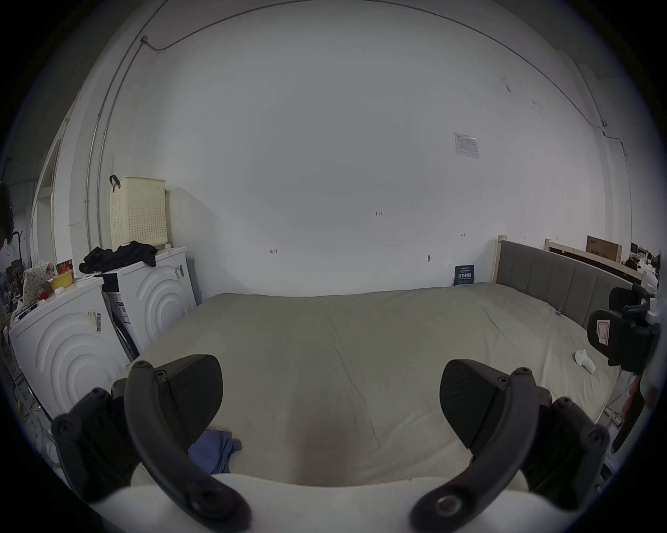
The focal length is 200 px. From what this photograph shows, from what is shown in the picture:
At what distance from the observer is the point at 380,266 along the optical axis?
1176 millimetres

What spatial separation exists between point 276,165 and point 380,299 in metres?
0.973

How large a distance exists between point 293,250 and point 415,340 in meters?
0.825

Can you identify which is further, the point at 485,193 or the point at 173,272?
the point at 485,193

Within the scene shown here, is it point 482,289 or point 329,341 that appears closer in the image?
point 329,341

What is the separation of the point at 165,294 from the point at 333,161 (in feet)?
3.981

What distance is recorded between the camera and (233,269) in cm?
118.3

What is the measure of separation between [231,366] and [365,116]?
1.410 metres

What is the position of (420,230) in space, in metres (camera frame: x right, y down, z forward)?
(0.532, -0.227, 1.129)

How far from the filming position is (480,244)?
1.147m

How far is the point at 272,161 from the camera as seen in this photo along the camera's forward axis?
102.4cm

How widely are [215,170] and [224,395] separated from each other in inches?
48.73

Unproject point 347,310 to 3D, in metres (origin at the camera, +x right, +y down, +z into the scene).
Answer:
(0.064, 0.208, 0.926)

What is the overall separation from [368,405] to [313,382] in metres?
0.169

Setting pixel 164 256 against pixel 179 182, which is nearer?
pixel 164 256

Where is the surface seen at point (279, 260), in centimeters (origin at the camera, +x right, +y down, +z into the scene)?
(-33.3, -4.4, 116.7)

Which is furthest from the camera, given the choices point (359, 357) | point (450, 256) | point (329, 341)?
point (450, 256)

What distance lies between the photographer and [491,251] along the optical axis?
1.156 m

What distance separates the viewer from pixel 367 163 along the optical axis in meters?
1.034

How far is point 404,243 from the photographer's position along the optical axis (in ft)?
3.763

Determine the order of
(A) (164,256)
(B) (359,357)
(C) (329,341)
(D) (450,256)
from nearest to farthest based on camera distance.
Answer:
(B) (359,357) → (C) (329,341) → (A) (164,256) → (D) (450,256)

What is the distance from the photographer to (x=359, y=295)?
109.7 centimetres

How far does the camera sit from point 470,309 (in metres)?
0.817
